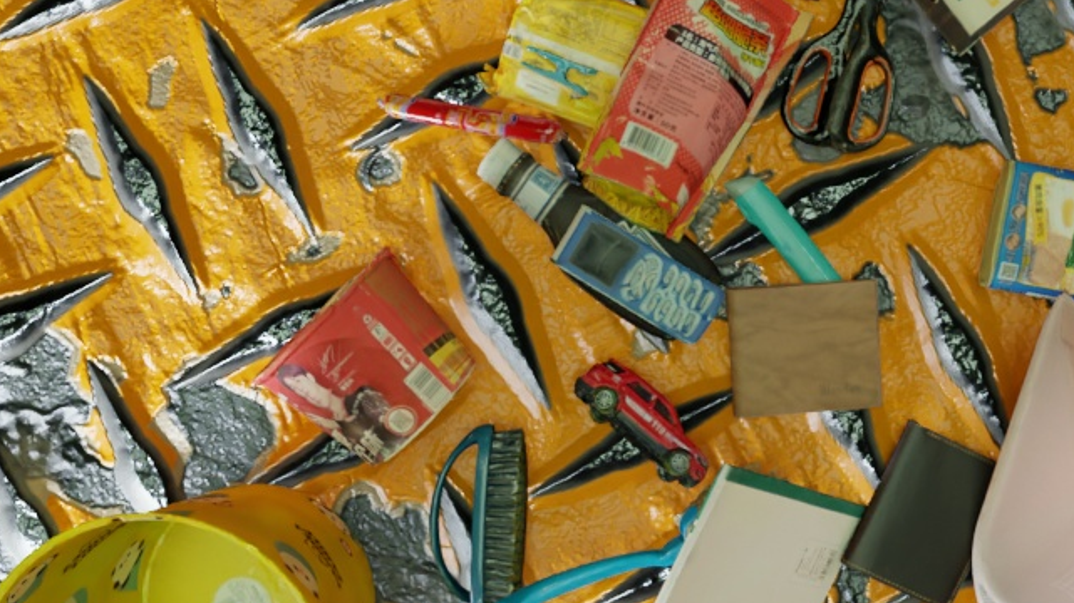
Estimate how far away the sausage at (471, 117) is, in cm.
114.8
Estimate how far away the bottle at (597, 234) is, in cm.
115.1
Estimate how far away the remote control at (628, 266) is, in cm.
111.6
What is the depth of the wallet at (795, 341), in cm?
115.8
